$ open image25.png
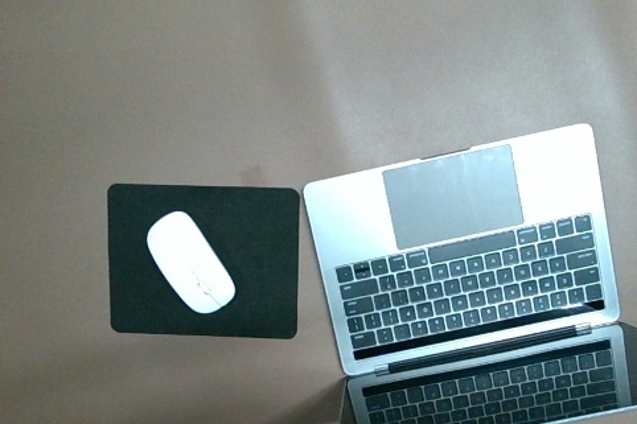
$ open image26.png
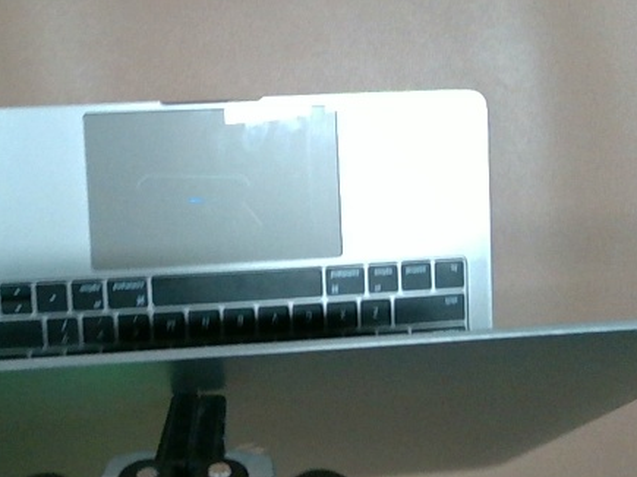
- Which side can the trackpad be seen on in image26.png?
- Left
